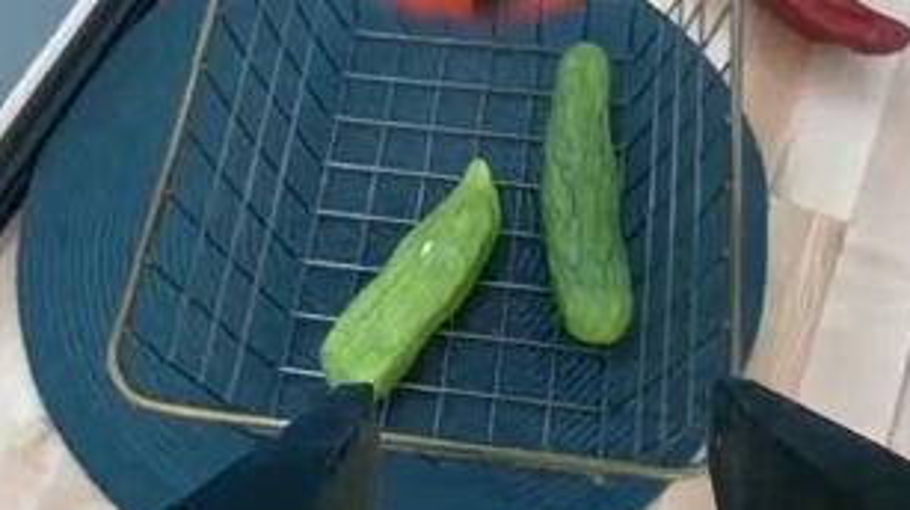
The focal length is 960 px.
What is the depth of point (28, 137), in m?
0.509
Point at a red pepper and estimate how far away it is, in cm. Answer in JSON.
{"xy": [831, 16], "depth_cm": 51.0}
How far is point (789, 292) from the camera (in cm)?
47.8
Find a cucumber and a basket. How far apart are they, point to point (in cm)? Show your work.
Cucumber: at (422, 283), depth ≈ 44.2 cm
Basket: at (348, 99), depth ≈ 52.9 cm
Offset in the image plane ≈ 10.8 cm
Depth offset = 52.9 - 44.2 = 8.7 cm
Distance = √(offset in the image plane² + depth offset²) = √(10.8² + 8.7²) = 13.9 cm
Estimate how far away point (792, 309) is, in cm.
47.4
